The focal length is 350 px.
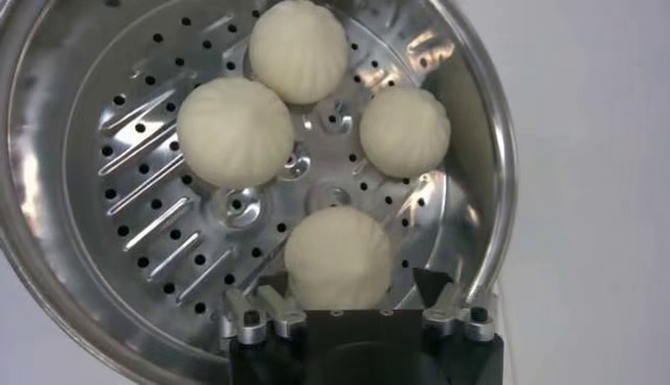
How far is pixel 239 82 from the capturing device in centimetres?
21.9

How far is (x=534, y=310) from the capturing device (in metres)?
0.352

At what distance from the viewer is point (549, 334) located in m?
0.351

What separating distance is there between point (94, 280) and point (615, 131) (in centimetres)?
50.6

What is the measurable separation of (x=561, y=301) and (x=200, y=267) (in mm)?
354

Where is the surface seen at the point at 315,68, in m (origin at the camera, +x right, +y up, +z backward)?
(-0.015, 0.089, -0.236)

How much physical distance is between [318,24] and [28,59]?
165 millimetres

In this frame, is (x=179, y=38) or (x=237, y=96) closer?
(x=237, y=96)

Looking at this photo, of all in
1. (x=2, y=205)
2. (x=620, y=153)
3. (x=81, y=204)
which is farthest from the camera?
(x=620, y=153)

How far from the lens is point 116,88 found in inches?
9.07

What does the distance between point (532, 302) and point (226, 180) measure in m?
0.326

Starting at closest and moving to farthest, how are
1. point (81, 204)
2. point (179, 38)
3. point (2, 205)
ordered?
point (2, 205)
point (81, 204)
point (179, 38)

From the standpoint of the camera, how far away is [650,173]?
15.03 inches

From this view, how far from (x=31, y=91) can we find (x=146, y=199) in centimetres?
8.2

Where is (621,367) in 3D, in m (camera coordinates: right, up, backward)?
(0.293, -0.174, -0.353)

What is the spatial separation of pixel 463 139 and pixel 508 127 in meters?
0.034

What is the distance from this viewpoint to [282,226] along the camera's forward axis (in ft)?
0.834

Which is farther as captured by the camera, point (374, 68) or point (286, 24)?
point (374, 68)

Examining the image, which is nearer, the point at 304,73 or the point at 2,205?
the point at 2,205

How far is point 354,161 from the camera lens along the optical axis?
27.5 cm

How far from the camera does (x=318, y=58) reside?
23.5cm

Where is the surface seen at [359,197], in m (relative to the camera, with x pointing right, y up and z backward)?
(0.017, 0.001, -0.269)

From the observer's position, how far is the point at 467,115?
267 millimetres
